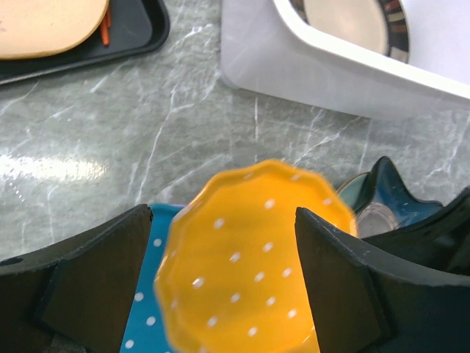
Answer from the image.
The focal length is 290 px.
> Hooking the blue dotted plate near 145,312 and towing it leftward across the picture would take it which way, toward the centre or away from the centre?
away from the centre
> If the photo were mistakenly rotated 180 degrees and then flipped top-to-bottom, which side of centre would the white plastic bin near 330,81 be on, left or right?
left
